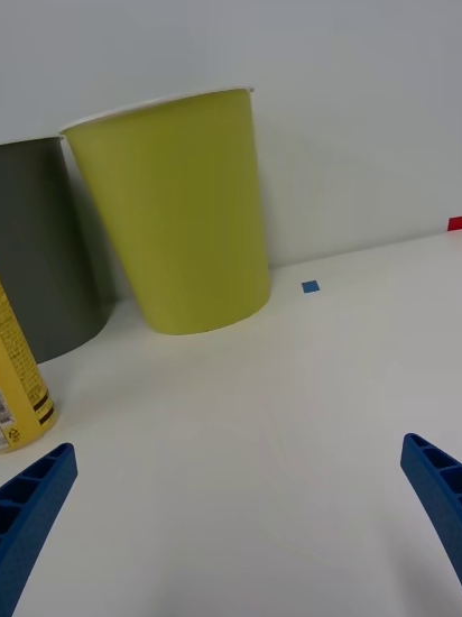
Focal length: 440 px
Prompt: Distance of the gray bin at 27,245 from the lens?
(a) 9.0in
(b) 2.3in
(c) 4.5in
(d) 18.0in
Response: d

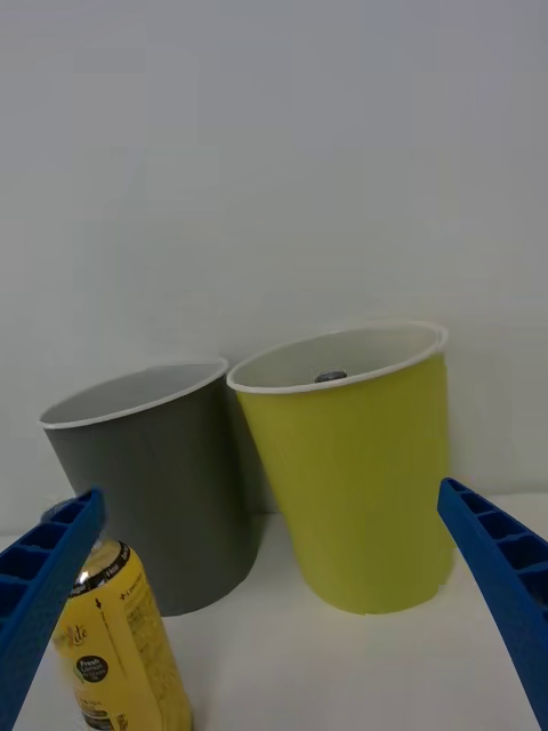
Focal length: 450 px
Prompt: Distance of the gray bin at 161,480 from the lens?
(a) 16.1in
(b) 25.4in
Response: a

